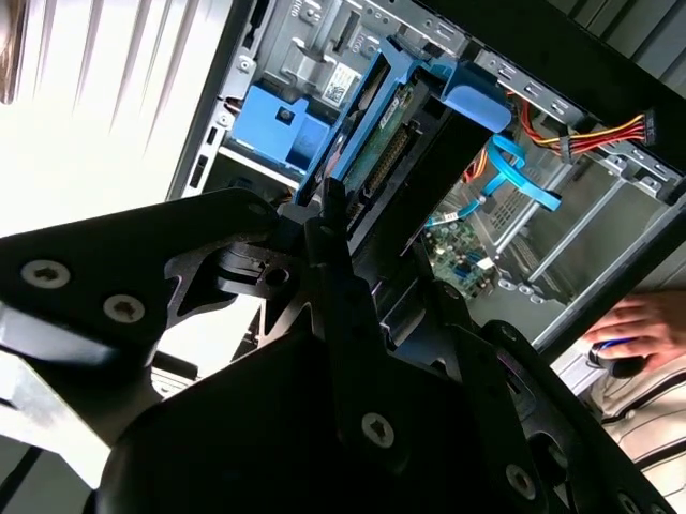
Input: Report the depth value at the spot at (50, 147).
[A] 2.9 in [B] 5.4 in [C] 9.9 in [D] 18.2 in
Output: D
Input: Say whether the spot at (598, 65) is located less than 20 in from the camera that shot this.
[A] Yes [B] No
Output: A
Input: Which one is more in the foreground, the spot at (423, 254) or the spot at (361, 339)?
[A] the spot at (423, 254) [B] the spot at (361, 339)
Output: B
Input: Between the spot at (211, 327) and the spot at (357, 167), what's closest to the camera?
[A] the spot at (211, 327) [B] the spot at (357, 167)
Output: B
